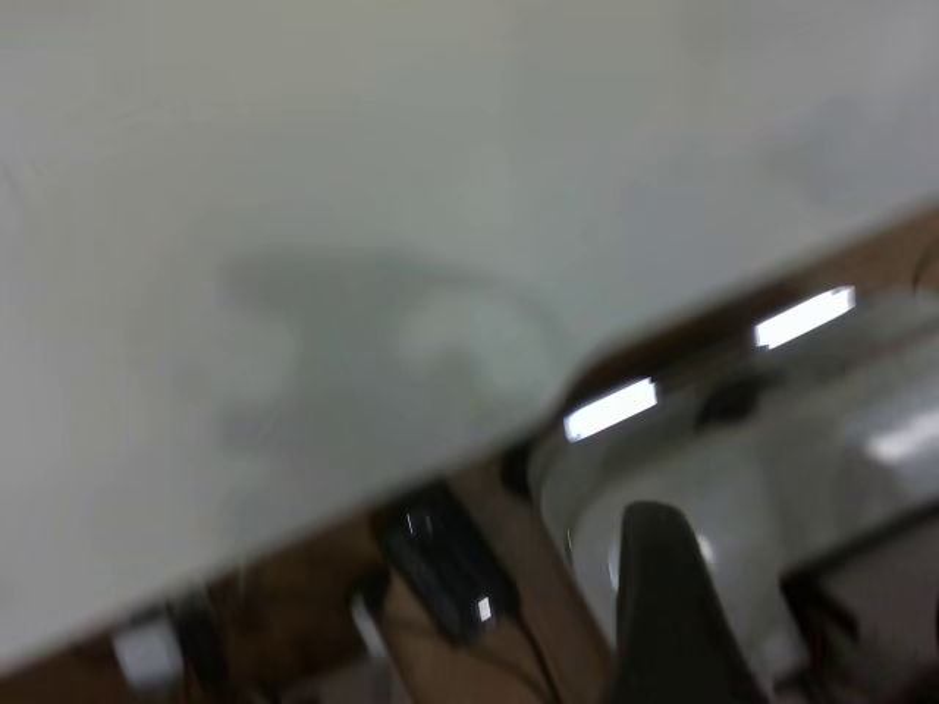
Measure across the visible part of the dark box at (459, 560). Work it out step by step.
Actual size: about 12.8 cm
Edge pixels: (415, 593), (486, 541)
Size in pixels = sqrt((486 - 415)^2 + (593 - 541)^2) = 88 px
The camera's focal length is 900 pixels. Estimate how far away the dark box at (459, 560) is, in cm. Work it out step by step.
Distance = focal length * actual size / size in pixels = 900 * 12.8 / 88 = 130.9 cm
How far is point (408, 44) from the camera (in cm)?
45.6
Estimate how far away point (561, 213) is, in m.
0.474
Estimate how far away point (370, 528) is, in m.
1.334
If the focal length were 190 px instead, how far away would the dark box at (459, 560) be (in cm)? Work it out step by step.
Distance = focal length * actual size / size in pixels = 190 * 12.8 / 88 = 27.6 cm
